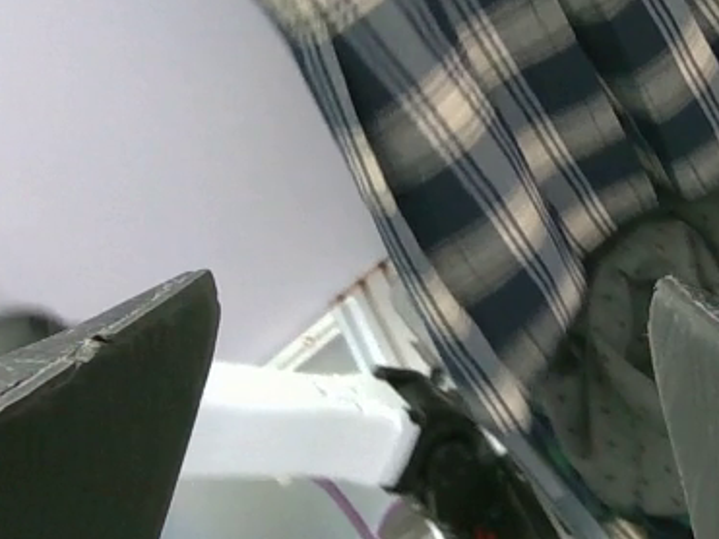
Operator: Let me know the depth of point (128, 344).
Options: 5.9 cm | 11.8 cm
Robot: 11.8 cm
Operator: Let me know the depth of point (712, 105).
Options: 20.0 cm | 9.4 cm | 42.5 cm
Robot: 42.5 cm
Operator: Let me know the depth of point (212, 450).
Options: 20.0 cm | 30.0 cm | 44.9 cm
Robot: 44.9 cm
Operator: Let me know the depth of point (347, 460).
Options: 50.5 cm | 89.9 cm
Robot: 50.5 cm
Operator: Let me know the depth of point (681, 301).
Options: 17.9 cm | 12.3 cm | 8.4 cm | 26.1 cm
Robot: 12.3 cm
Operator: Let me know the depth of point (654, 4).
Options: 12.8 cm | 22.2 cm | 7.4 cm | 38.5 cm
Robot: 38.5 cm
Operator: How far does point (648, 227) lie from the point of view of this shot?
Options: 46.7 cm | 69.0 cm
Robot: 46.7 cm
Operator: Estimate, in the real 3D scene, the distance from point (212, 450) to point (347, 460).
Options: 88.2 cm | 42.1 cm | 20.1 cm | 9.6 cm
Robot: 9.6 cm
